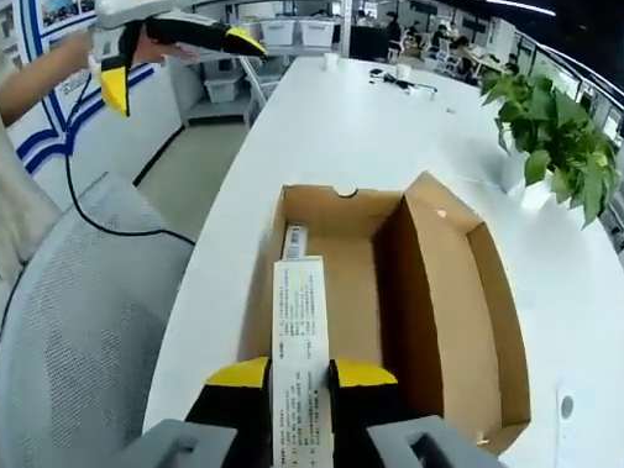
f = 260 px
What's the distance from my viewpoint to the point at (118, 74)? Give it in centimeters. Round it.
I'd estimate 12 cm.
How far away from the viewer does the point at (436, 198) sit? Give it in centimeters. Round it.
Roughly 32 cm from the viewpoint.
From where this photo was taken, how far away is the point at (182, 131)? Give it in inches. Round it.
It's 85 in away.
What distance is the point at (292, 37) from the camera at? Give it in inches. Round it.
The point at (292, 37) sits about 67 in away.
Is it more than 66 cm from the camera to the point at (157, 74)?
Yes.
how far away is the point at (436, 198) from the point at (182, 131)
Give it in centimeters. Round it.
I'd say 252 cm.
